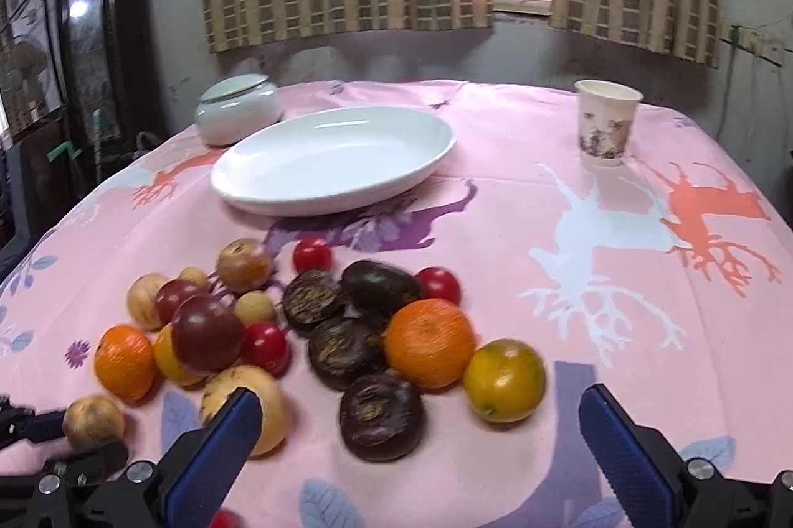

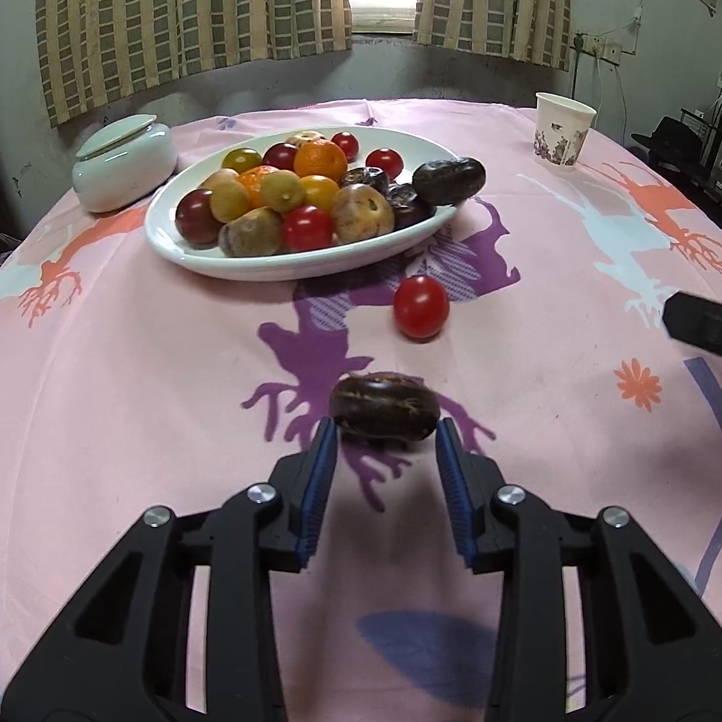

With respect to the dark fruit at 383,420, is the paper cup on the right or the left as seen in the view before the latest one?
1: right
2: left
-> 1: right
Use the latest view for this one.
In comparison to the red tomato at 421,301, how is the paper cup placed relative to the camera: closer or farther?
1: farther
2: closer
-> 1: farther
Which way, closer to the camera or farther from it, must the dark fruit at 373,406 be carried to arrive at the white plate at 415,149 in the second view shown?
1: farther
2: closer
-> 1: farther
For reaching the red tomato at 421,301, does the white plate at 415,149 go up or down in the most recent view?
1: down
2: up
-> 1: down
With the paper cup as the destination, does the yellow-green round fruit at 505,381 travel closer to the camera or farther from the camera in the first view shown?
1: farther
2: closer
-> 1: farther
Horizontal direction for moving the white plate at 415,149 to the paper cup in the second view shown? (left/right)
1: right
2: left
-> 1: right
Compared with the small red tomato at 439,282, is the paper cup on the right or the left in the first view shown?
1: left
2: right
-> 2: right
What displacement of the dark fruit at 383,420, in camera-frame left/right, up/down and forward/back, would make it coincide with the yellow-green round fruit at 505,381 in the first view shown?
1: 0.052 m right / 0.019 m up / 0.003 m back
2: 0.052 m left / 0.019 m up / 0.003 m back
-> 1: 0.052 m right / 0.019 m up / 0.003 m back
